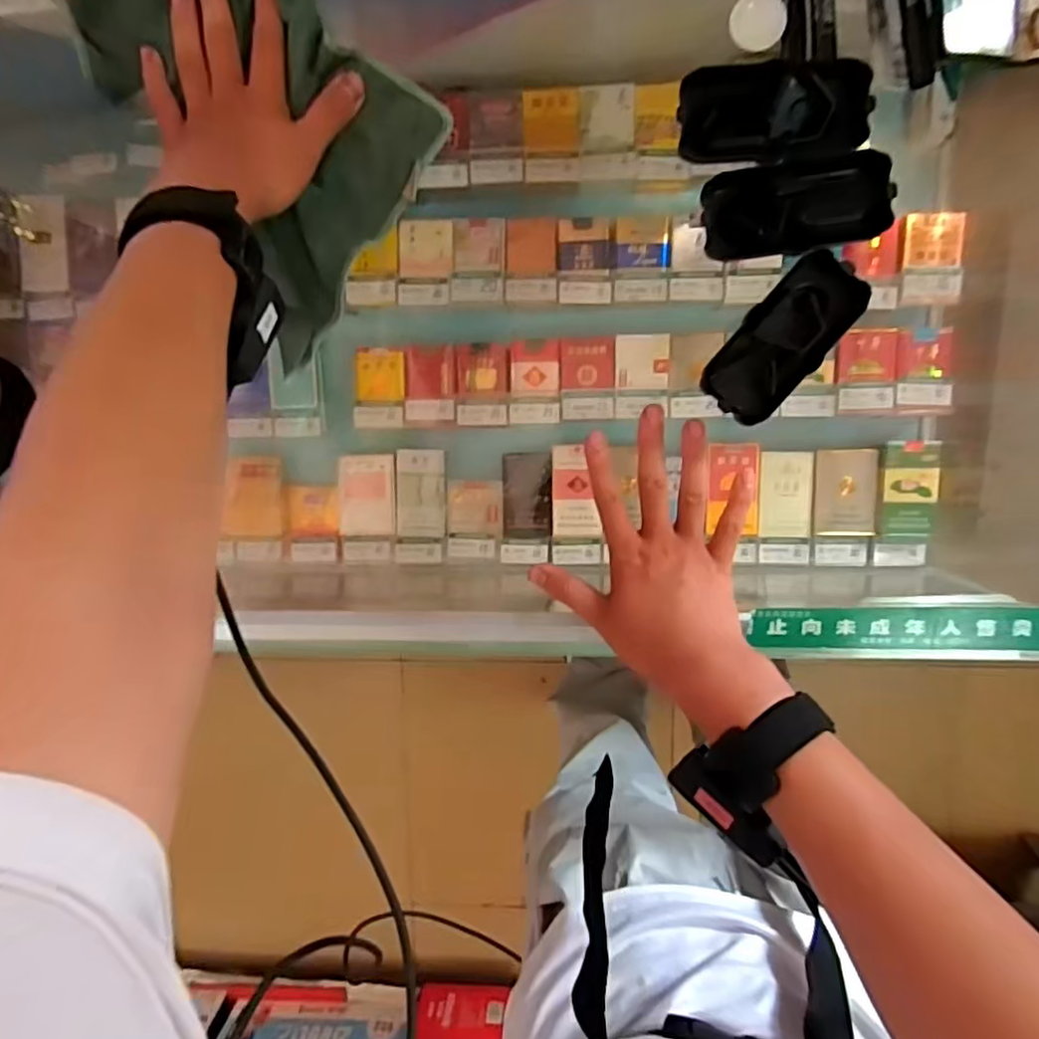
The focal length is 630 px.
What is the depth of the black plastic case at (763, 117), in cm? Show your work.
Edge pixels: (676, 114), (874, 106)
True size ≈ 12.0 cm
Apparent size = √((874 - 676)² + (114 - 106)²) = 198 px
Distance from the camera = focal length · true size / apparent size = 630 · 12.0 / 198 = 38.2 cm
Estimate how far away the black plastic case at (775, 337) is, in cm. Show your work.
Edge pixels: (850, 267), (719, 408)
True size ≈ 12.1 cm
Apparent size = √((850 - 719)² + (408 - 267)²) = 192 px
Distance from the camera = focal length · true size / apparent size = 630 · 12.1 / 192 = 39.7 cm
